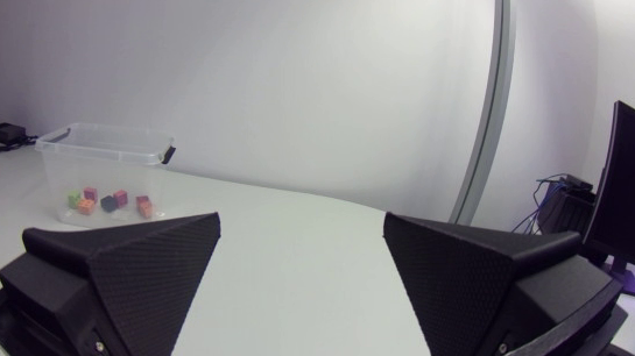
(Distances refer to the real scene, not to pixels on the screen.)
The Euclidean distance from pixel column 332, row 147 to pixel column 276, row 287 measures 19.4 inches.
The front-to-back separation from pixel column 148, row 180 back to pixel column 332, row 147 is 16.2 inches.
As for pixel column 276, row 287 and pixel column 382, row 198, the farther away is pixel column 382, row 198.
The straight-line distance between pixel column 482, row 56 and pixel column 382, row 198 is 25.1 inches.
